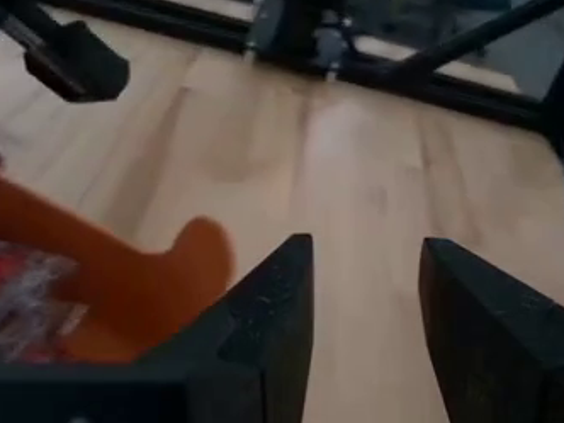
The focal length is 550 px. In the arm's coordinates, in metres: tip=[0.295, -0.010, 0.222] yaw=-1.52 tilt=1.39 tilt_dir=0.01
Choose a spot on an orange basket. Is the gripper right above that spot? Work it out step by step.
Orange basket: pixel (145, 291)
Spot straight below the gripper: below the picture
Offset right in the picture ≈ -0.071 m
Offset up in the picture ≈ 0.143 m
Picture right, in the arm's axes = (cos(yaw), sin(yaw)) = (cos(-1.52), sin(-1.52)) = (0.051, -0.999)
Picture up, in the arm's axes = (-sin(yaw), cos(yaw)) = (0.999, 0.051)
Move = offset right × picture right + offset up × picture up = -0.071 × (0.051, -0.999) + 0.143 × (0.999, 0.051) = (0.139, 0.078) m
Target = tip + move = (0.295, -0.010) + (0.139, 0.078) = (0.434, 0.068) m
Distance to move = √(0.139² + 0.078²) = 0.159 m
Lined up (within 0.02 m)? 0.159 ≥ 0.02, so no
